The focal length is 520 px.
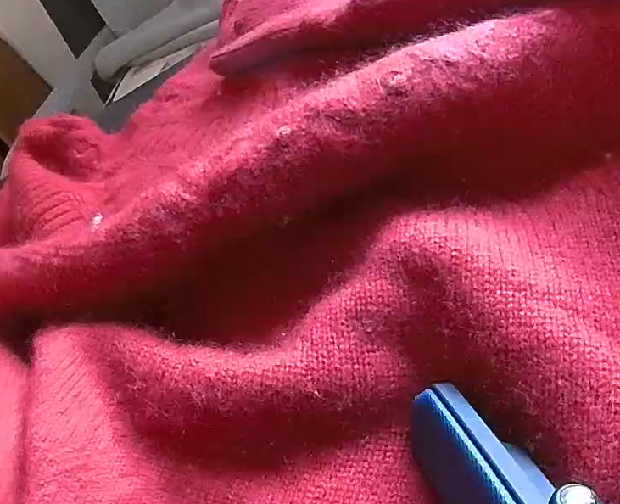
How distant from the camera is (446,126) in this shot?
0.438 ft

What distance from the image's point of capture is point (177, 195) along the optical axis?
0.151 meters

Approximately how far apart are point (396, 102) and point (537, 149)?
0.041 meters

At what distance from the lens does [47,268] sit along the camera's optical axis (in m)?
0.167

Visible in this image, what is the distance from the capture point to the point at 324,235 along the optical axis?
0.149 meters

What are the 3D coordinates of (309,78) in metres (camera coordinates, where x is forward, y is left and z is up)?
(0.230, -0.002, 0.078)

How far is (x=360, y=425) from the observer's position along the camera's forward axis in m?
0.113

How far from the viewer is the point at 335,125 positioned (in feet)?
0.455

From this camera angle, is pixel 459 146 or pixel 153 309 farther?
pixel 153 309

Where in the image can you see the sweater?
[406, 276]

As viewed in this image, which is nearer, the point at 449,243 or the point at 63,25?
the point at 449,243

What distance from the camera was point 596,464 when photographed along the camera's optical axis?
8.0 centimetres

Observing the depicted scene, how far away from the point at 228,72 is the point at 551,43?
204mm

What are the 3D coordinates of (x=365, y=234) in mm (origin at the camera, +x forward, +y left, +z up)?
(142, -15, 5)

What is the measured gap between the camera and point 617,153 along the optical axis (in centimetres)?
12.1

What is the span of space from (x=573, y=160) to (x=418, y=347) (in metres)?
0.066

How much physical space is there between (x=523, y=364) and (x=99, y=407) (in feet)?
0.362

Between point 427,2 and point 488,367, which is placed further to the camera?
point 427,2
